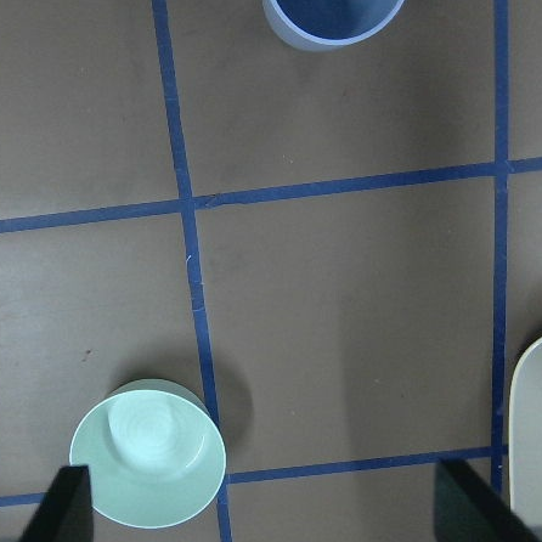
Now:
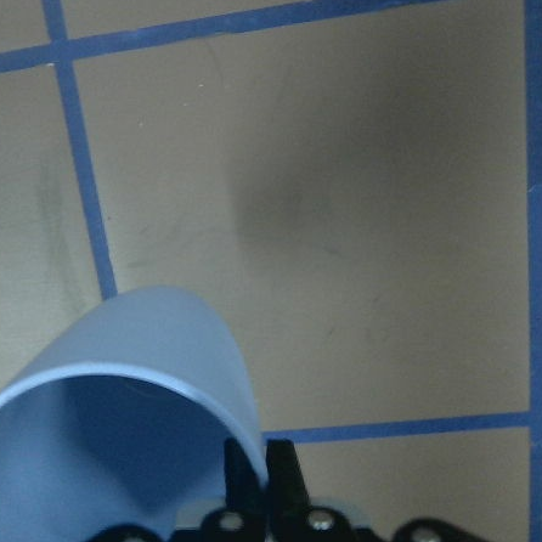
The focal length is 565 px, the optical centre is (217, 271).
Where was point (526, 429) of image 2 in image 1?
[492, 178]
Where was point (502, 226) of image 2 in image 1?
[475, 2]
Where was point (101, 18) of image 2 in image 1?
out of view
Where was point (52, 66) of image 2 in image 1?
out of view
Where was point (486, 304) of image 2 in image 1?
[463, 68]
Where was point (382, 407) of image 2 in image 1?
[382, 160]
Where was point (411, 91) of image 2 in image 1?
out of view
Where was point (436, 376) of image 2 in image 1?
[425, 131]
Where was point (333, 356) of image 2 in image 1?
[345, 115]
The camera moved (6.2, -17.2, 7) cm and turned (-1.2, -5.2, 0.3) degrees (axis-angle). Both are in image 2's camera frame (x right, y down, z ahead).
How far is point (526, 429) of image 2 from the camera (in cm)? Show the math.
Match in image 1: (492, 178)
Lens distortion: small
With the camera's turn undone = (492, 178) rotated by (1.2, 5.2, -0.3) degrees = (559, 159)
Disparity in y = 159 - 429 = -270 px
Pixels from centre = 159 - 271 = -112 px
Depth = (focal length * move down - pixels from centre * move ahead) / disparity = (565 * (-17.2) - (-112) * 7) / (-270) = (-9718 - (-784)) / (-270) = -8934 / (-270) = 33.1 cm
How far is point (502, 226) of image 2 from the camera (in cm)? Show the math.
Match in image 1: (475, 2)
Lens distortion: small
With the camera's turn undone = (475, 2) rotated by (1.2, 5.2, -0.3) degrees = (541, -28)
Disparity in y = -28 - 226 = -254 px
Pixels from centre = -28 - 271 = -299 px
Depth = (focal length * move down - pixels from centre * move ahead) / disparity = (565 * (-17.2) - (-299) * 7) / (-254) = (-9718 - (-2093)) / (-254) = -7625 / (-254) = 30.0 cm
